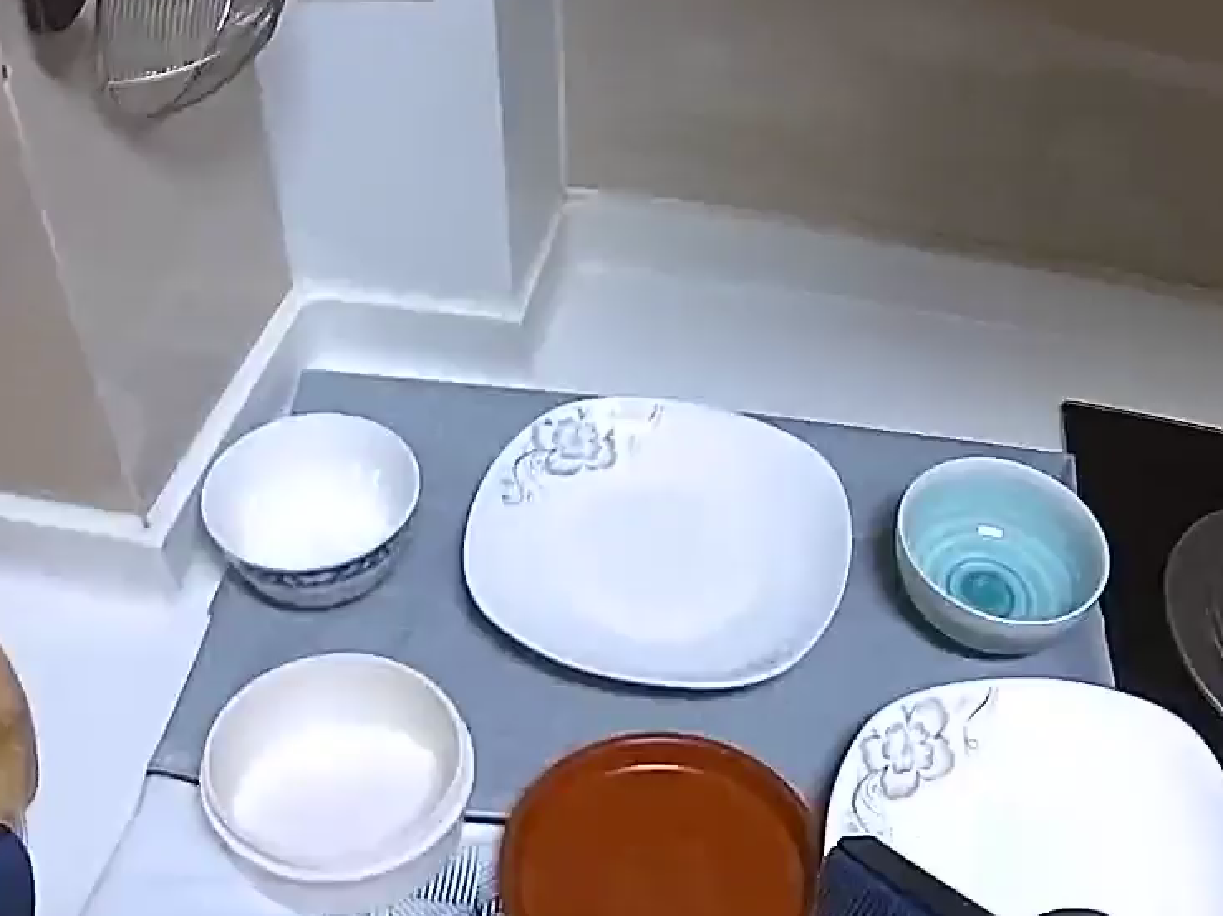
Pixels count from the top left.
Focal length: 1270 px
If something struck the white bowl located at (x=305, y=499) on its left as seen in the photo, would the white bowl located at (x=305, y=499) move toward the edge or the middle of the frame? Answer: the middle
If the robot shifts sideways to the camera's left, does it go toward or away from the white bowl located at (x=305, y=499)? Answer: toward
